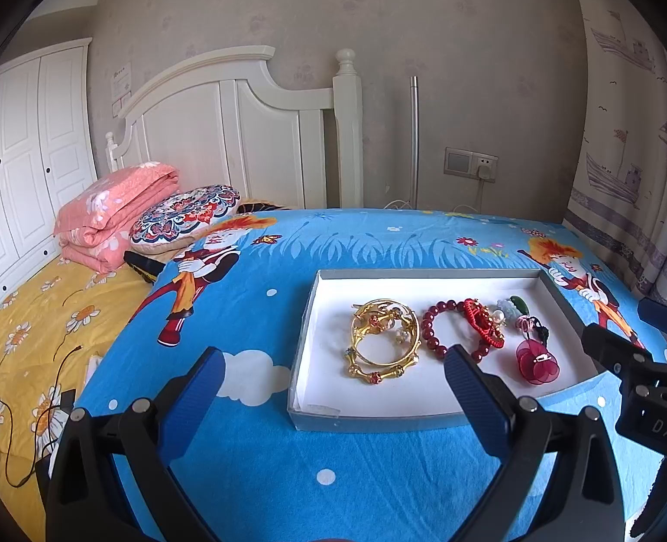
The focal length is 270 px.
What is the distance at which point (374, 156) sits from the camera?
2.656 feet

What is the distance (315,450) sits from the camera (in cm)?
16.1

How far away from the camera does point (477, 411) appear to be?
0.073 metres

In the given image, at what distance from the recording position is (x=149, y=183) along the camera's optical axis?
0.883 m

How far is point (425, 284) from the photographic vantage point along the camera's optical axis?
0.958 feet

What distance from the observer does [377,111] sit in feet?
2.379

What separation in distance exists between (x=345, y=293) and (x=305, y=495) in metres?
0.209

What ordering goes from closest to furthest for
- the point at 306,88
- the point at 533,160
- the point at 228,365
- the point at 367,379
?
1. the point at 367,379
2. the point at 228,365
3. the point at 533,160
4. the point at 306,88

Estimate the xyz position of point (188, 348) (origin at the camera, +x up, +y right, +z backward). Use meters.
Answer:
(-0.082, -0.153, -0.245)

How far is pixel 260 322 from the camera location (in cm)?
27.7

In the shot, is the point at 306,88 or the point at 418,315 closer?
the point at 418,315

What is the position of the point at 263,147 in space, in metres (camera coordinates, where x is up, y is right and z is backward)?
(0.440, -0.248, -0.859)

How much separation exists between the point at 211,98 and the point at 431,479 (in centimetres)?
118.1

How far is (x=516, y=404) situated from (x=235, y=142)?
106.2cm

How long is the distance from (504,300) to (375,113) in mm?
713

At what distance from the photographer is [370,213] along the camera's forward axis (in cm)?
50.2

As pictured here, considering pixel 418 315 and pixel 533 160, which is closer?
pixel 418 315
